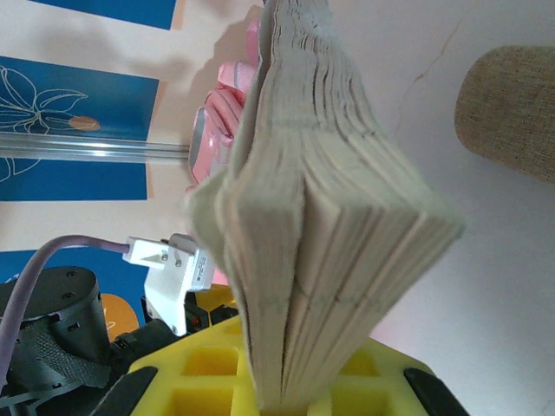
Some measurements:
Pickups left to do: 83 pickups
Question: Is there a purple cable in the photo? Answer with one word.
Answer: Yes

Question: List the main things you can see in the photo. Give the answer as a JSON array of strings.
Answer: ["thick book", "yellow gripper", "purple cable", "white connector", "black cylindrical device", "pink object", "clear rod", "blue panels", "brown fabric-textured object"]

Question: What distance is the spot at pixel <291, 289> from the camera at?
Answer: ~2.0 inches

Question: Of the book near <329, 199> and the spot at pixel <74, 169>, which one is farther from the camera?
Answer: the spot at pixel <74, 169>

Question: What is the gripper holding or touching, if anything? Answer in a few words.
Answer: A thick book

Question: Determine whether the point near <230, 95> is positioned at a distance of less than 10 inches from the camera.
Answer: no

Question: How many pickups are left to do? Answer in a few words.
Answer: 83 pickups

